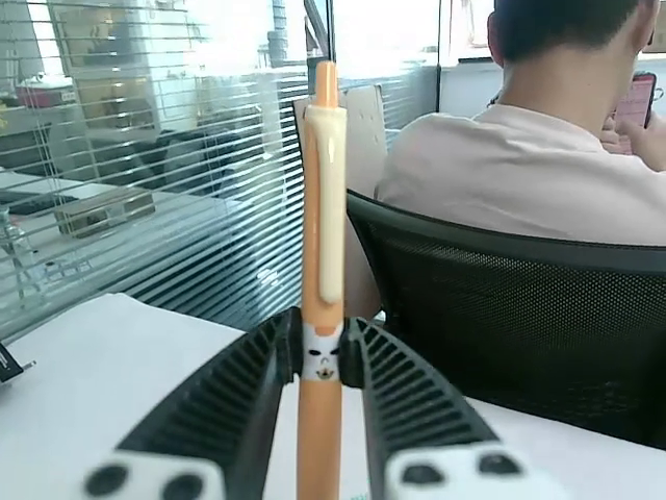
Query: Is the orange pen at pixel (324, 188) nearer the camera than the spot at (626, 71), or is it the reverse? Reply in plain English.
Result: That's the orange pen at pixel (324, 188).
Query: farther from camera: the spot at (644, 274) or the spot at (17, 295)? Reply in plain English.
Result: It would be the spot at (17, 295).
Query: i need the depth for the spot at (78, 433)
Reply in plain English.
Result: Roughly 0.460m.
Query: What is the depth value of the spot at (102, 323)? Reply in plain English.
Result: It's roughly 0.638m from the lens.
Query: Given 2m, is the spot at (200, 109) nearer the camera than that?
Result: yes
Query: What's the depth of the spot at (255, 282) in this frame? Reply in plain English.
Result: Close to 1.199m.
